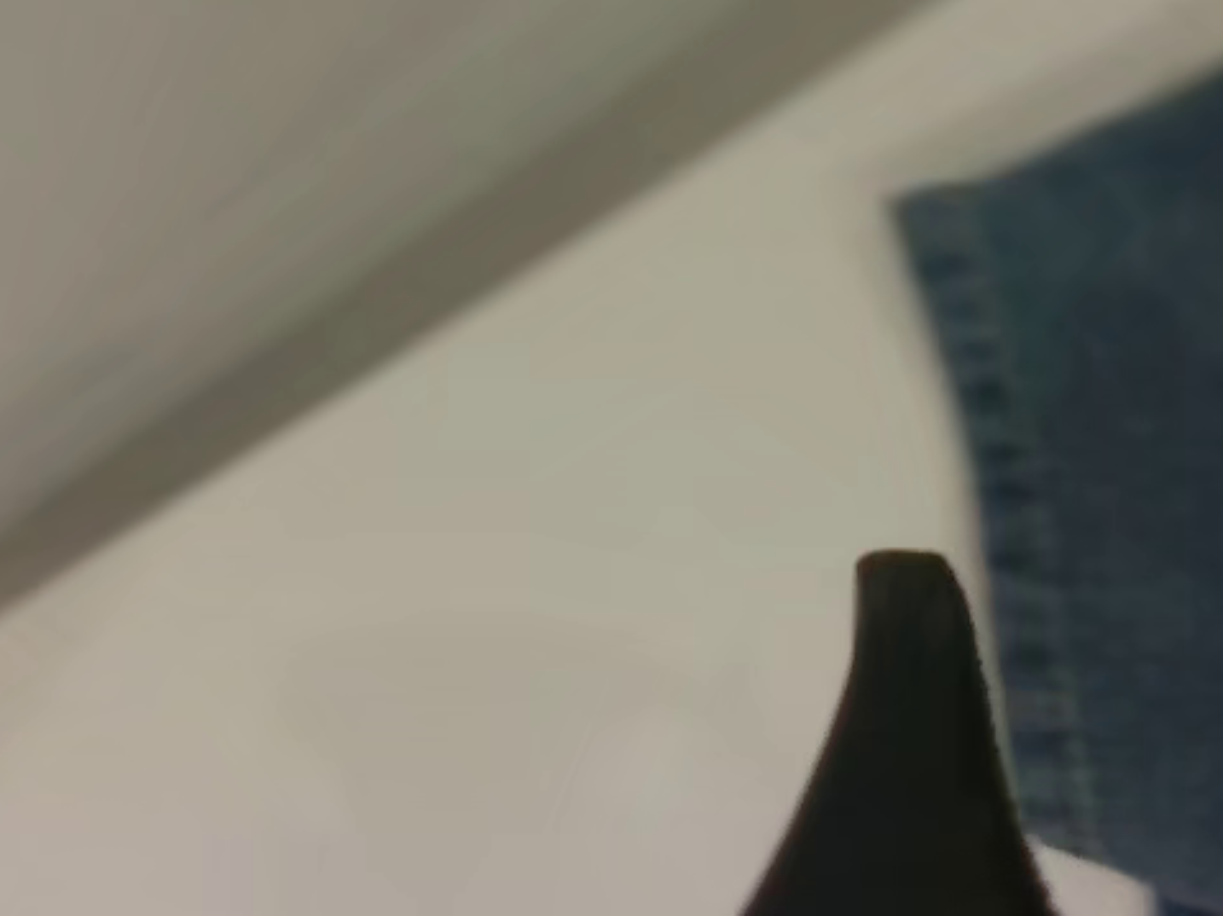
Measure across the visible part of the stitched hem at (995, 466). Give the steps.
Physical span ≈ 16.1 cm
Edge pixels: (938, 189), (1075, 853)
Span in pixels = sqrt((1075 - 938)^2 + (853 - 189)^2) = 678 px
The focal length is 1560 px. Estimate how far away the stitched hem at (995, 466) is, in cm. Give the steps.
Distance = focal length * physical span / span in pixels = 1560 * 16.1 / 678 = 37.0 cm
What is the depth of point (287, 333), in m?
0.473
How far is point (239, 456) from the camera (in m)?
0.465
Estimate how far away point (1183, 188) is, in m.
0.359
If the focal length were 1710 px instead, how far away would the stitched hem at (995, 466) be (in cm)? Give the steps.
Distance = focal length * physical span / span in pixels = 1710 * 16.1 / 678 = 40.6 cm
